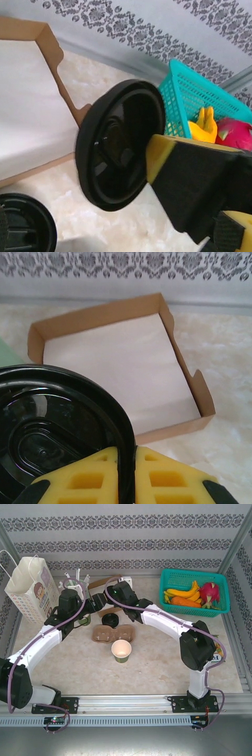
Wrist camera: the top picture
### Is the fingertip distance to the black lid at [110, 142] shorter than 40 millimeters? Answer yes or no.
no

